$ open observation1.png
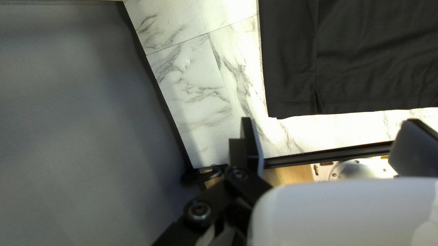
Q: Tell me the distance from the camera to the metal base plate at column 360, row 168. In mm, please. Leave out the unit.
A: 502
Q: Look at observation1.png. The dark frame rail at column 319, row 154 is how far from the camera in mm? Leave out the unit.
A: 548
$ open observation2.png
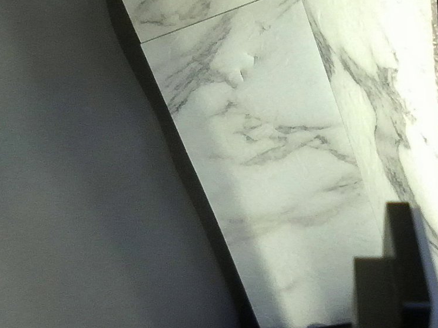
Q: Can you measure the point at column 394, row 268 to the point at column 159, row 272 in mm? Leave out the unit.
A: 490
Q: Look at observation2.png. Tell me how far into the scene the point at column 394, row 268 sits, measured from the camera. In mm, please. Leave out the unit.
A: 119
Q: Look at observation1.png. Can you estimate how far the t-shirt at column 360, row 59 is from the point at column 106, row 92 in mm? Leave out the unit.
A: 478
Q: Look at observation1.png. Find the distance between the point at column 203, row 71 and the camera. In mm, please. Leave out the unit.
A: 544
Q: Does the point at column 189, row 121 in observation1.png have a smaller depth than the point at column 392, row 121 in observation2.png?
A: No.
